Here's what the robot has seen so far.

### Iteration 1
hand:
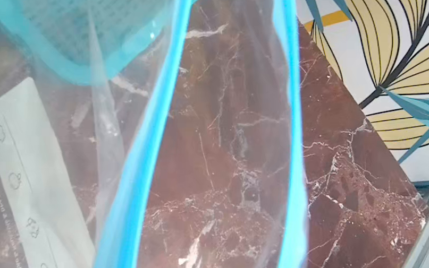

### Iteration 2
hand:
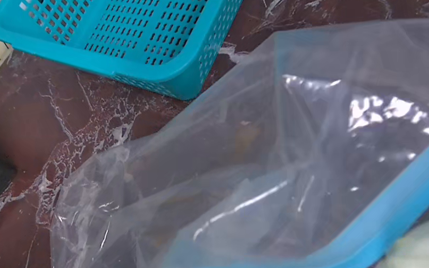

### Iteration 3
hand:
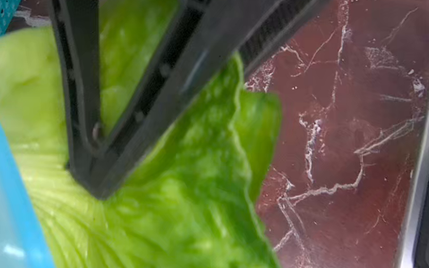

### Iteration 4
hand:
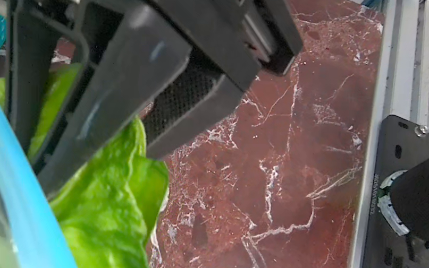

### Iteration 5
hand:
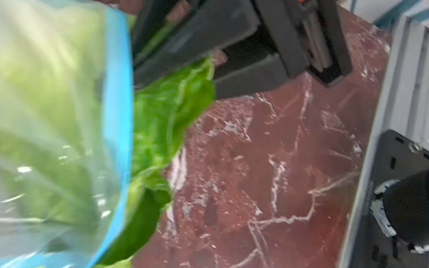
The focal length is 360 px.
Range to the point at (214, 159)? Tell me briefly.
Approximately 39.4cm.
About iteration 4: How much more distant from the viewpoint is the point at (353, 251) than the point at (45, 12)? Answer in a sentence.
The gap is 27.7cm.
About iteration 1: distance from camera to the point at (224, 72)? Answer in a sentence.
The point at (224, 72) sits about 44.6cm away.
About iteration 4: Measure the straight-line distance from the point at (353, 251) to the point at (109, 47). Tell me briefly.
~35.5cm
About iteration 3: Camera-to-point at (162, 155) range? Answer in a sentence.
The depth is 9.7cm.
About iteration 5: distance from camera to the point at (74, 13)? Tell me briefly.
16.4cm, roughly.
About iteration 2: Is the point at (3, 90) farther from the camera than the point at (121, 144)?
yep
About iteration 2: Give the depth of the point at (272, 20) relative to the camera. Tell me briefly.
Close to 40.0cm.
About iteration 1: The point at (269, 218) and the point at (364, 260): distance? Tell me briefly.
About 14.2cm apart.
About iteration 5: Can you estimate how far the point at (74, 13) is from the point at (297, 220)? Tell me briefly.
About 31.4cm.
